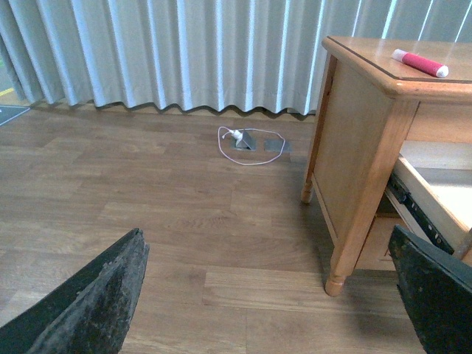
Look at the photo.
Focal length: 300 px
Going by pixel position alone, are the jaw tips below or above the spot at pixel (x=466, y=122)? The jaw tips appear below the spot at pixel (x=466, y=122) in the image.
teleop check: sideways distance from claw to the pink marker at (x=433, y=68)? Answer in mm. From here, 263 mm to the right.
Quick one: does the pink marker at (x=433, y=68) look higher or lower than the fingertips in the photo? The pink marker at (x=433, y=68) is higher in the photo.
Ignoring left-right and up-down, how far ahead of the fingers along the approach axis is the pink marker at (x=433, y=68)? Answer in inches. About 13.6 in, forward only.
